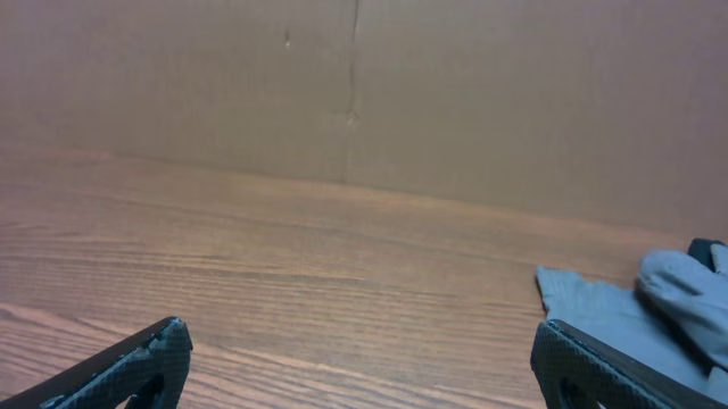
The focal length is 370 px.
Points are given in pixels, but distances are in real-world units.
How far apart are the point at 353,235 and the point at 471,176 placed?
0.23 m

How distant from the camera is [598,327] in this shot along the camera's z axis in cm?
36.1

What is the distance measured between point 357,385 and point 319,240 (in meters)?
0.22

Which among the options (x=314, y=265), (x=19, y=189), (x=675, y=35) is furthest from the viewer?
(x=19, y=189)

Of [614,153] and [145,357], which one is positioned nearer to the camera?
[145,357]

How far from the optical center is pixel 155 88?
61.2 centimetres

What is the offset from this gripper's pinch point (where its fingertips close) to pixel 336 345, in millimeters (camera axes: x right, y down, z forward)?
(-21, 91, 229)

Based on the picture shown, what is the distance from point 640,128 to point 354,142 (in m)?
0.42

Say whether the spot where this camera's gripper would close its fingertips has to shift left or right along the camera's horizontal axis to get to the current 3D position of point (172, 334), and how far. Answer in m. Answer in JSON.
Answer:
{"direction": "left", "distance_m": 0.044}

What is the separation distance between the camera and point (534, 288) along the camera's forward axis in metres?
0.42

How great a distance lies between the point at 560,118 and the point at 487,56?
144mm

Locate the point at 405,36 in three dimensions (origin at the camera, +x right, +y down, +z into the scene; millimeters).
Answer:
(64, -237, 524)

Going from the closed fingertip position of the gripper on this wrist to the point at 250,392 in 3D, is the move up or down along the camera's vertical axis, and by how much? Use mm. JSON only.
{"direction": "down", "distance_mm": 108}

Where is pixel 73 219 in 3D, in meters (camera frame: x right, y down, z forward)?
(-0.369, 0.022, 0.470)

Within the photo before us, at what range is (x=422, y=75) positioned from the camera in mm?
544

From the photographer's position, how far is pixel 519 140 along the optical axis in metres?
0.56

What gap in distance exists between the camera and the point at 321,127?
23.70 inches

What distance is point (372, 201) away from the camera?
0.60 metres

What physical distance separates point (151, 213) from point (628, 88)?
2.243 feet

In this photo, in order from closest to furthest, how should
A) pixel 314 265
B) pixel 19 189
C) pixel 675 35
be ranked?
pixel 314 265, pixel 675 35, pixel 19 189

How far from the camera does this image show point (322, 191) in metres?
0.61

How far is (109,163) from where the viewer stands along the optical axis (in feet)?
2.11

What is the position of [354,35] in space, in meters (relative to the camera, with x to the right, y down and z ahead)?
(-0.009, -0.242, 0.532)

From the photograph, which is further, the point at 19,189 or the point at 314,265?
the point at 19,189

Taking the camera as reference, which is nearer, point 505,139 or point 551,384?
point 551,384

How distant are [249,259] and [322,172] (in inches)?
9.79

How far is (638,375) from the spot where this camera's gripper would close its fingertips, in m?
0.06
